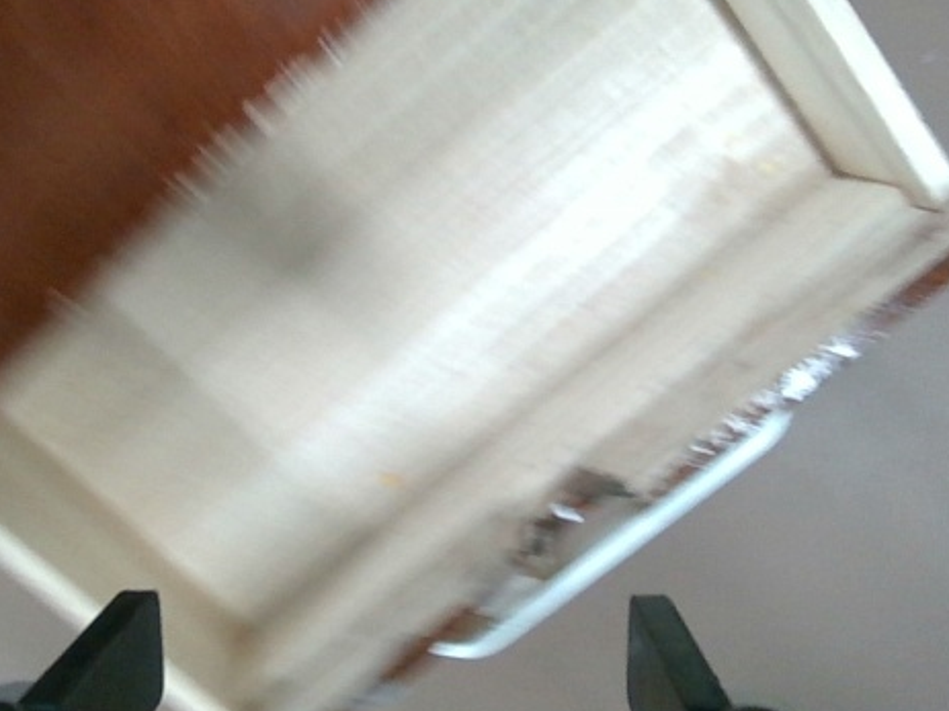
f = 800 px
how far r the fingers from the drawer near (460,308)
I need it in inches. No need to be exact. Answer: 7
